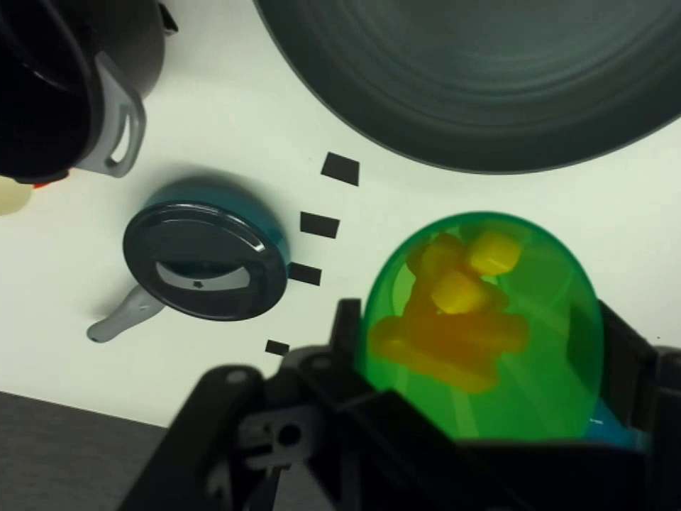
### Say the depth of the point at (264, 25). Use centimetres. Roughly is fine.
The depth is 25 centimetres.

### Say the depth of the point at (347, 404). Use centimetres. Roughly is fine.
The depth is 10 centimetres.

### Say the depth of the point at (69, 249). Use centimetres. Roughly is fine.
The depth is 41 centimetres.

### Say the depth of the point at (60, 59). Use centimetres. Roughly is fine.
The depth is 30 centimetres.

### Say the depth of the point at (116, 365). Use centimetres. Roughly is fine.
The depth is 52 centimetres.

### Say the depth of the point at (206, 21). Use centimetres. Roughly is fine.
The depth is 28 centimetres.

